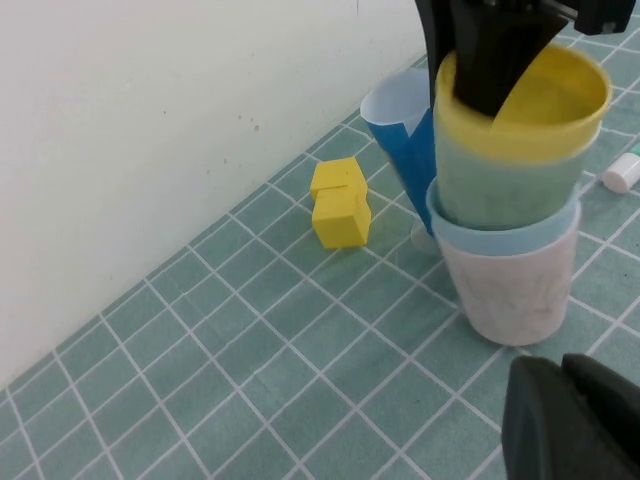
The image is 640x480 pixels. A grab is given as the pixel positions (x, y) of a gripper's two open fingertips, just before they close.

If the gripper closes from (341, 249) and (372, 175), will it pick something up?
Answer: Yes

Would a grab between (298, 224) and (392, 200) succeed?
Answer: No

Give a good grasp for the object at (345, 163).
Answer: [[311, 209], [381, 197]]

